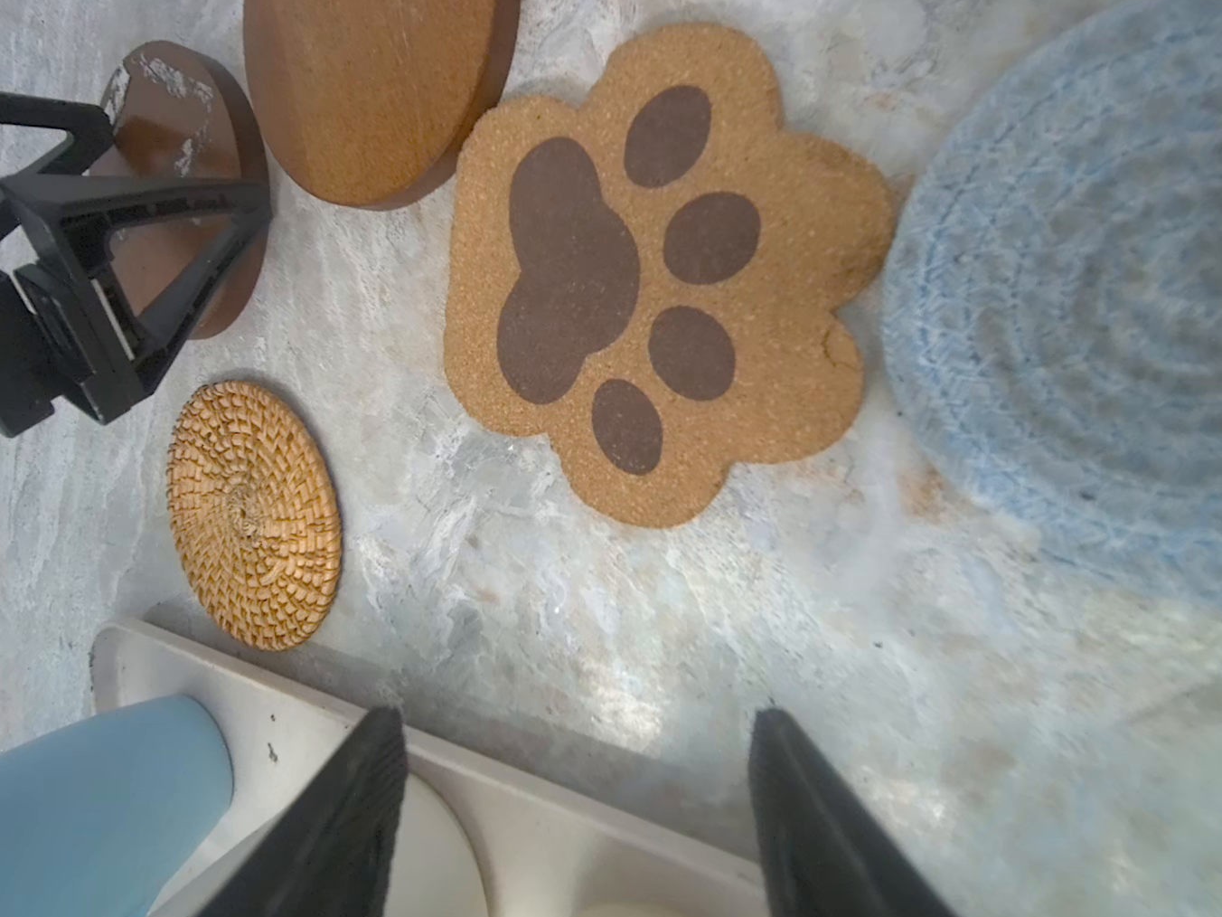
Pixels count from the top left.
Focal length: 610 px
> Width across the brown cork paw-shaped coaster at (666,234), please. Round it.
13 cm
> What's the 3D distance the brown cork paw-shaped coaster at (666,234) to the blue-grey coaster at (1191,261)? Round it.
10 cm
